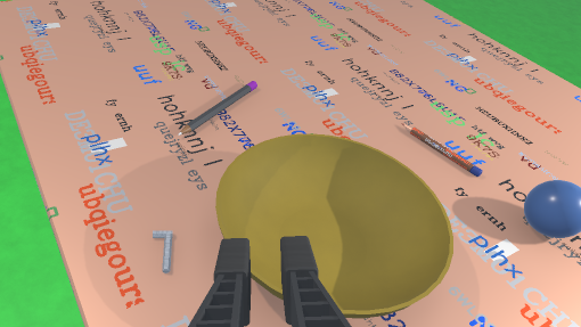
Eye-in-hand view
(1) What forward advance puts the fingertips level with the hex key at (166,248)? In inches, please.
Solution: 8.1in.
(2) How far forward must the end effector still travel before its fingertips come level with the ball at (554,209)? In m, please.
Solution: 0.250m.
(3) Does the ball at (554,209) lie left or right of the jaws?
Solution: Right.
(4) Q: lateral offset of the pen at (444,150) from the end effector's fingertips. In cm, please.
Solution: 21.4cm right.
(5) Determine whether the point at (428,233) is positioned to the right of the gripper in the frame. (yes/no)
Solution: Yes.
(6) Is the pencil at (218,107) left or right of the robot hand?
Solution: Left.
